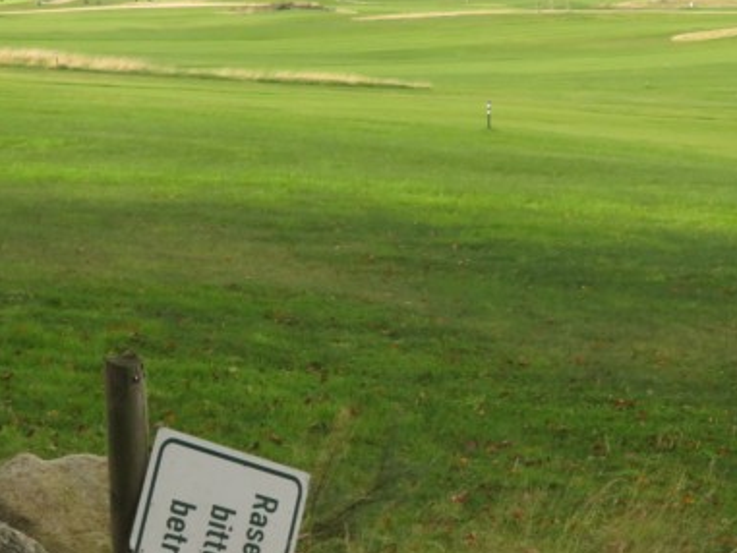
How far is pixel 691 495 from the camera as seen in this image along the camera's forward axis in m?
11.3

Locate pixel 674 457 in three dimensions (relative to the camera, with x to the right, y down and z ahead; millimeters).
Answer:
(2278, 1348, 12573)

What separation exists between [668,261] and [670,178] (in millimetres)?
9816

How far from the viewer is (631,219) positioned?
2471cm

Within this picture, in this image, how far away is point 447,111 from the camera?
45.0 m

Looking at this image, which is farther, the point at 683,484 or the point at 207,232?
the point at 207,232

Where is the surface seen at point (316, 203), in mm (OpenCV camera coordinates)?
(-742, -1034, 24491)

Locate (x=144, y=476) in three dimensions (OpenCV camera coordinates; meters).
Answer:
(-0.72, 0.65, 5.51)

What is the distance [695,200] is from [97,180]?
9523 mm

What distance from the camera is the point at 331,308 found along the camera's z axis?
17.1m

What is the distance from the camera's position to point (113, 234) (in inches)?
824

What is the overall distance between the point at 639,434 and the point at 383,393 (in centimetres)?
211

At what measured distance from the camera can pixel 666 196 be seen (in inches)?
1098

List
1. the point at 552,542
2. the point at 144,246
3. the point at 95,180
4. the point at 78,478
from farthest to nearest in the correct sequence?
the point at 95,180 → the point at 144,246 → the point at 552,542 → the point at 78,478

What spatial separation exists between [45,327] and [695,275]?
848 centimetres

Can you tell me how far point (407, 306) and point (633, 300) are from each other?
2720mm

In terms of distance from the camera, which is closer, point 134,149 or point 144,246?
point 144,246

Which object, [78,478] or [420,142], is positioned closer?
[78,478]

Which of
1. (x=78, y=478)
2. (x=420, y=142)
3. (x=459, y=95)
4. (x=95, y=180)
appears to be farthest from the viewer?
(x=459, y=95)

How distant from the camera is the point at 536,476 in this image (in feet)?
38.9

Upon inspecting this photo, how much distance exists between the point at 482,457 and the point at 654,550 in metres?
4.07

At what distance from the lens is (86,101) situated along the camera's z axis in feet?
127

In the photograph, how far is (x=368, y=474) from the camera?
10804mm
